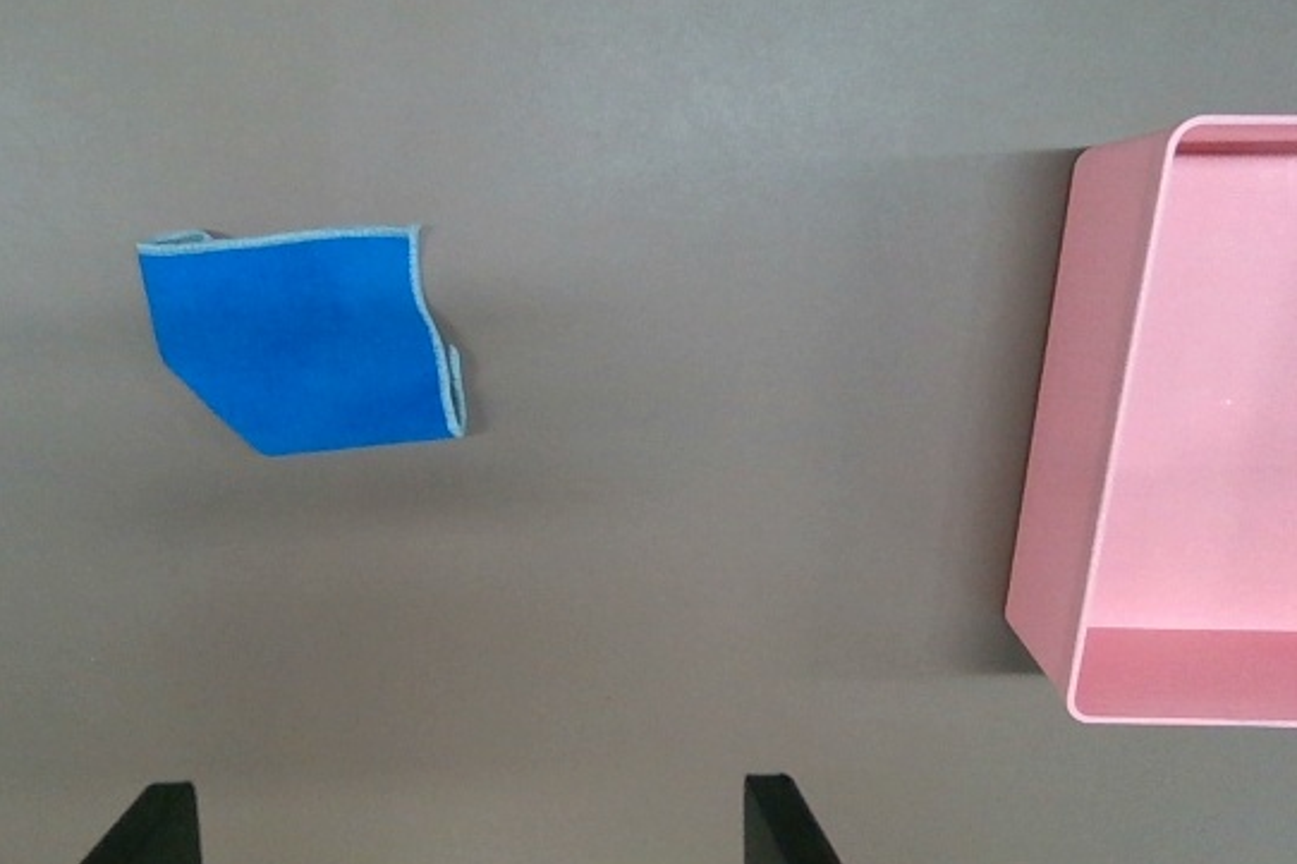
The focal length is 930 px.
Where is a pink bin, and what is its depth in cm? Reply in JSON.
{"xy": [1180, 429], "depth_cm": 56.2}
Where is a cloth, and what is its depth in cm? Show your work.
Position in the image: (300, 338)
Endpoints: (157, 351), (436, 327)
Apparent span = √((436 - 157)² + (351 - 327)²) = 280 px
Physical span ≈ 17.2 cm
Depth = focal length × physical span / apparent span = 930 × 17.2 / 280 = 57.1 cm
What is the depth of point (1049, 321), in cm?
54.9
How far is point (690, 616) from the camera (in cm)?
61.2
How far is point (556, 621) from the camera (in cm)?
61.8
